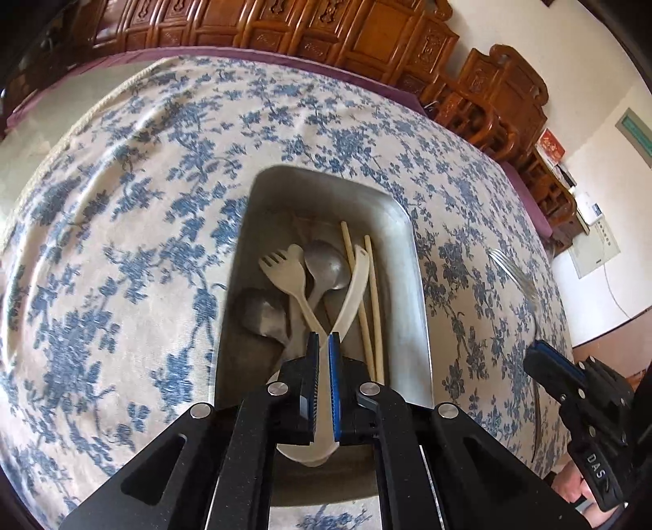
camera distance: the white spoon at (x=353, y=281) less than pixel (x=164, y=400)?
nope
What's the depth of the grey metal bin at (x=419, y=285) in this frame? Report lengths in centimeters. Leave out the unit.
16.0
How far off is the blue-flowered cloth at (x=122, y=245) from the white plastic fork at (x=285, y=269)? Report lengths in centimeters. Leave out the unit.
13.8
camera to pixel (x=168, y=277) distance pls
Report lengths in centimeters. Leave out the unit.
15.7
